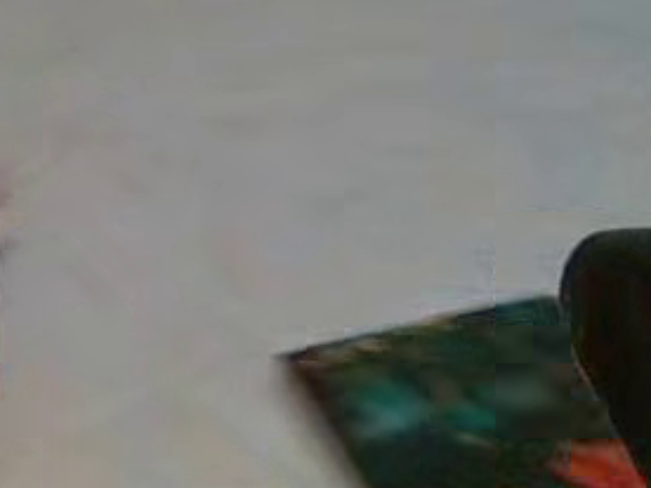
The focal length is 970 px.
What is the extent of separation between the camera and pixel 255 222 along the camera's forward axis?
0.574 metres

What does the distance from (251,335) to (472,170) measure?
0.752 ft

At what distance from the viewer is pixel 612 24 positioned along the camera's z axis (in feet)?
2.945

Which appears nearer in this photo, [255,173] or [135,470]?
[135,470]

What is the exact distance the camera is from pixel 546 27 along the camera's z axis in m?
0.893

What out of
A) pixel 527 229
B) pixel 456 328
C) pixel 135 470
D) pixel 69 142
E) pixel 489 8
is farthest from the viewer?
pixel 489 8

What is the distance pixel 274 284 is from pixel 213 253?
0.153 feet

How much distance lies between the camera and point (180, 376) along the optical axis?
0.444 meters

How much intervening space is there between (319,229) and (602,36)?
42.6cm

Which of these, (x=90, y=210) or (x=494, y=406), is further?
(x=90, y=210)

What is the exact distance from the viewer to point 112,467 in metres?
0.390

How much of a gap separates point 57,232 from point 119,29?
390mm

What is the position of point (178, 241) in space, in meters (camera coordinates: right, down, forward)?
(-0.085, -0.001, 0.552)

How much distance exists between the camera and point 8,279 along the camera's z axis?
510 millimetres

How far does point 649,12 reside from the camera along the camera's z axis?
92.0cm

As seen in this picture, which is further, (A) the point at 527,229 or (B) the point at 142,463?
(A) the point at 527,229

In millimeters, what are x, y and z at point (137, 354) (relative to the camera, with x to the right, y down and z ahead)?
(-89, 52, 457)

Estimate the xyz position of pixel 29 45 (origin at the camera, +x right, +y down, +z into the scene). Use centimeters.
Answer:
(-27.1, -18.1, 85.4)

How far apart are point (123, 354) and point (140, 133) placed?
0.269m

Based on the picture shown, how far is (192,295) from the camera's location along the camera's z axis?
503 mm

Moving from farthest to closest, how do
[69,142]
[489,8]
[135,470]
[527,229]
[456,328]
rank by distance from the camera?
[489,8] → [69,142] → [527,229] → [456,328] → [135,470]

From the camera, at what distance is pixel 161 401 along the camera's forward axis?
0.428m

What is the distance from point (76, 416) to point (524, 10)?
2.159 ft
